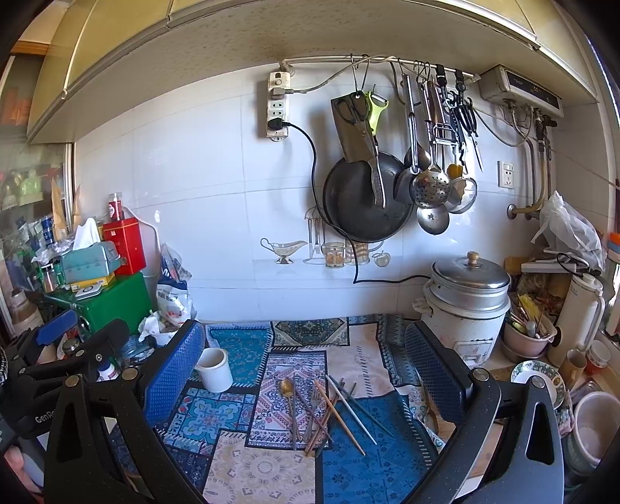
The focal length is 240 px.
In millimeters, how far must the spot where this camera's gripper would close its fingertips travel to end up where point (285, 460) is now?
421

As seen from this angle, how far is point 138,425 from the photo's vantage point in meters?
0.043

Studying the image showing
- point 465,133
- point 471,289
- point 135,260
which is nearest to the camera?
point 471,289

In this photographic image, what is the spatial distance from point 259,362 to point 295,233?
1.274ft

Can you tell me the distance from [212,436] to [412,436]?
428 mm

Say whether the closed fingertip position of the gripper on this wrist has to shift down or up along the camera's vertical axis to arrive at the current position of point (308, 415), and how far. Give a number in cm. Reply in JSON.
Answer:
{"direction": "down", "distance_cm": 32.4}

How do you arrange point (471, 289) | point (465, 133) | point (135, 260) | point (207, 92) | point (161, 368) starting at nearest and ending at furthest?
point (161, 368) → point (471, 289) → point (465, 133) → point (207, 92) → point (135, 260)

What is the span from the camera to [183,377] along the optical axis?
0.081 meters

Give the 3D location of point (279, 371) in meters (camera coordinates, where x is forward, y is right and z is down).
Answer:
(0.605, -0.064, 0.317)

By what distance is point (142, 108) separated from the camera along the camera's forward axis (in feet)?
1.911

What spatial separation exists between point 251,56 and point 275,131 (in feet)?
0.780

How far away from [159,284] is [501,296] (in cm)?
94.4

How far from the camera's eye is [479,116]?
1.468 feet

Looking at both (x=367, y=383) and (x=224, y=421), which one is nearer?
(x=224, y=421)

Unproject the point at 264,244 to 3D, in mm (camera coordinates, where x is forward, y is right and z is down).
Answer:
(691, -112, -35)

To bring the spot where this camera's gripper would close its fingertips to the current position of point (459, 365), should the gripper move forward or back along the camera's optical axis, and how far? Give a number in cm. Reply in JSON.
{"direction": "back", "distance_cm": 5.9}

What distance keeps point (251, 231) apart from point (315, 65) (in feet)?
1.725

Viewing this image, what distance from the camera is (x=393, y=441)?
1.176 feet

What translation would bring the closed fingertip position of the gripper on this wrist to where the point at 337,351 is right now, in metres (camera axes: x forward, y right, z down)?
(0.546, 0.103, 0.249)

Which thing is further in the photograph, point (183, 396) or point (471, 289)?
point (183, 396)

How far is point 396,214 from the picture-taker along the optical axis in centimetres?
56.9

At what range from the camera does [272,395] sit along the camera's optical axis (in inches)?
20.52

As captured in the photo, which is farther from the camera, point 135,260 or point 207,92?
point 135,260

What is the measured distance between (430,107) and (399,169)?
0.189m

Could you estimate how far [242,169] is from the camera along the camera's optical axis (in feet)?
2.068

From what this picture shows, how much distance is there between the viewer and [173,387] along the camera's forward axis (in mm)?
73

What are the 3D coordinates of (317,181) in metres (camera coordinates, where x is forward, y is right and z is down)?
(0.622, 0.040, -0.202)
